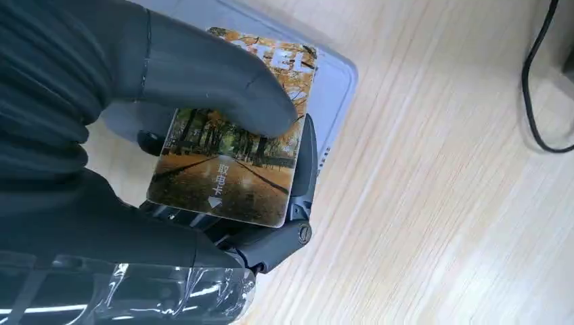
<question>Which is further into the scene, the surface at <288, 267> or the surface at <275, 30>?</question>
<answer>The surface at <288, 267>.</answer>
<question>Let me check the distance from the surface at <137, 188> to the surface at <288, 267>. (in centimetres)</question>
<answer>12.1 centimeters.</answer>
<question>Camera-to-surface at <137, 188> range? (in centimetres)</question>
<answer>19.1 centimeters.</answer>
